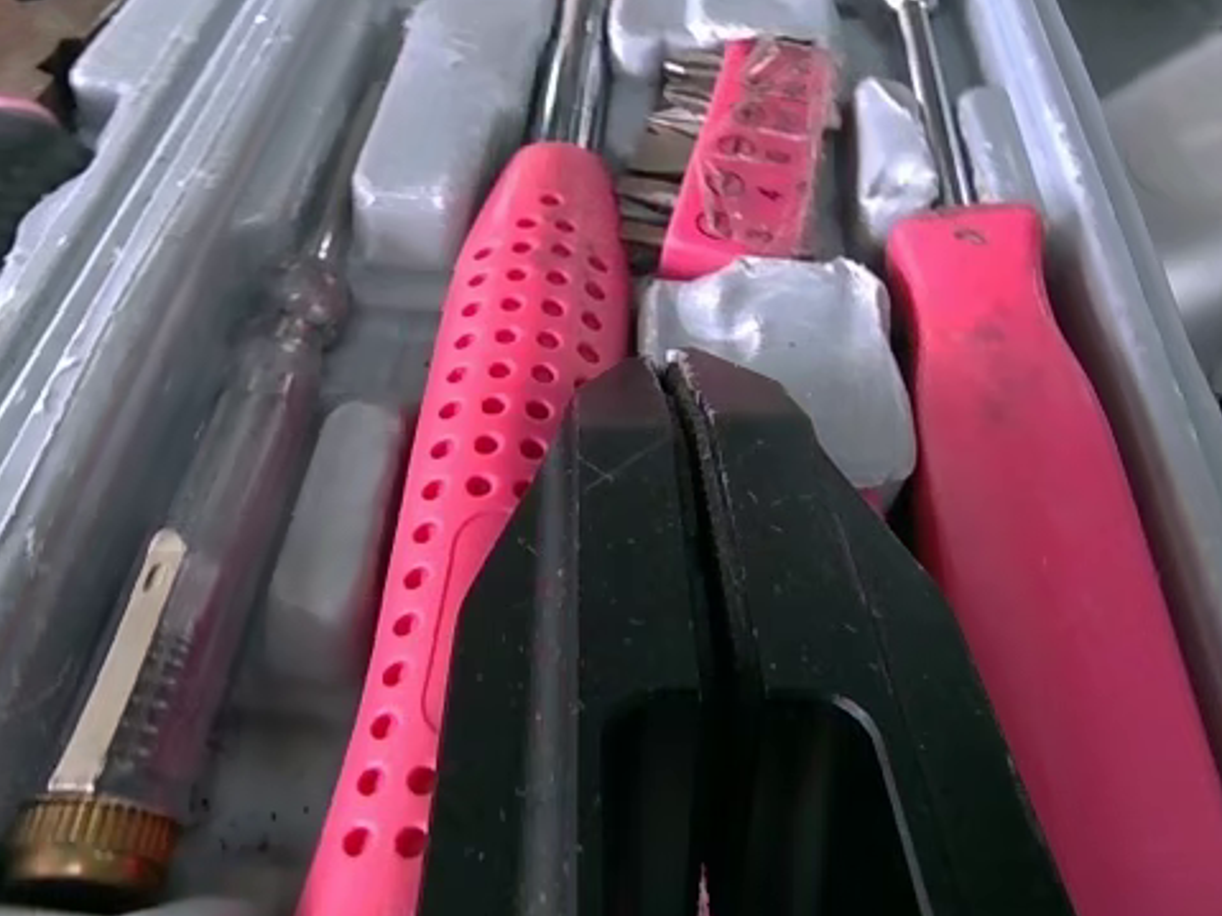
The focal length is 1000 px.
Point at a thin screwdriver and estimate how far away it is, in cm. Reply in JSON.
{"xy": [1029, 534], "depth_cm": 9.2}
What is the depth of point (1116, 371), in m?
0.11
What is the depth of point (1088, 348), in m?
0.11
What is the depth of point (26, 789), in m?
0.08
